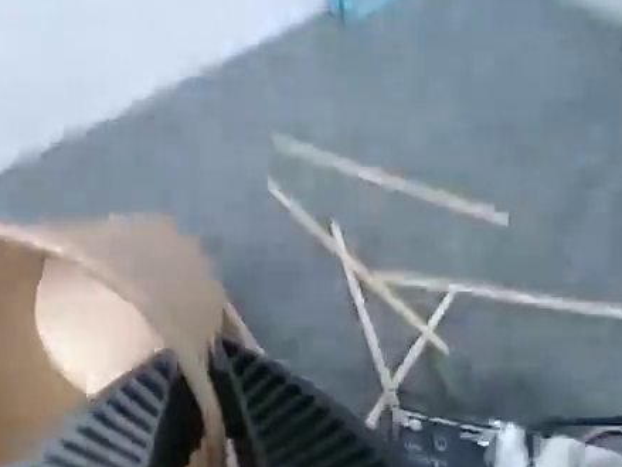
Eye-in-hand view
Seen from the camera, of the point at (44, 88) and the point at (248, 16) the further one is the point at (248, 16).
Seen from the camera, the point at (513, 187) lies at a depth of 46.3cm.
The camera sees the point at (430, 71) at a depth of 52.9cm.
